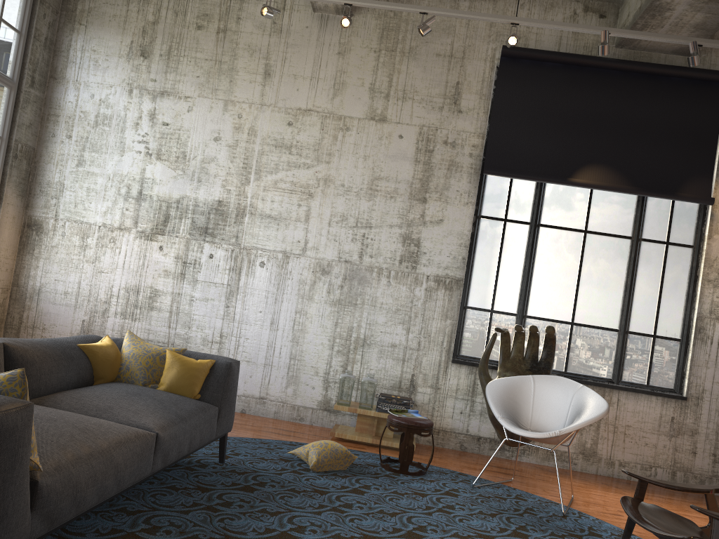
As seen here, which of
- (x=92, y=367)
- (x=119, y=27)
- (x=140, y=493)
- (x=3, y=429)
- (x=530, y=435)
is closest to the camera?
(x=3, y=429)

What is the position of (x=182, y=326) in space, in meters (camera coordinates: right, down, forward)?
(-2.03, 0.42, 7.11)

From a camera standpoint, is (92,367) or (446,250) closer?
(92,367)

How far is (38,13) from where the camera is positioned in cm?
704

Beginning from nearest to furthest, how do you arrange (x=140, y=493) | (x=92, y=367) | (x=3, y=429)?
(x=3, y=429) < (x=140, y=493) < (x=92, y=367)

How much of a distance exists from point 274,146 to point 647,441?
5.23 meters

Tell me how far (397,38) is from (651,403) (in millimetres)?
4913

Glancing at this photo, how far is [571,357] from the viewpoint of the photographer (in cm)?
688

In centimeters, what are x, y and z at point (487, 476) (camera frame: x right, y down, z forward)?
(119, 174, 579)

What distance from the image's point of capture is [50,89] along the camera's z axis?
737 centimetres

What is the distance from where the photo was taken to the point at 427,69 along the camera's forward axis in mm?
7047

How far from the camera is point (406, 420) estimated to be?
213 inches

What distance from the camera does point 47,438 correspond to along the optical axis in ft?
9.00

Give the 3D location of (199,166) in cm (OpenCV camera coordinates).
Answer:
(-185, -142, 719)

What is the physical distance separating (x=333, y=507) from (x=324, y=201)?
12.5 ft

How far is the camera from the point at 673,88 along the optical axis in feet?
22.3

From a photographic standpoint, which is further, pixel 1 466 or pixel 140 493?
pixel 140 493

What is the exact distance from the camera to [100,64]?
734 centimetres

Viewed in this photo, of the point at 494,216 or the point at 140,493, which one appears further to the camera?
the point at 494,216

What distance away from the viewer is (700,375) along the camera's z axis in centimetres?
667

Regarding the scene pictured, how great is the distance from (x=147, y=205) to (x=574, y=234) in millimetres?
4867

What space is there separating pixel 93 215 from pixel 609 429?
20.6 ft

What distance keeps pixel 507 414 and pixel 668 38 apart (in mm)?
3810
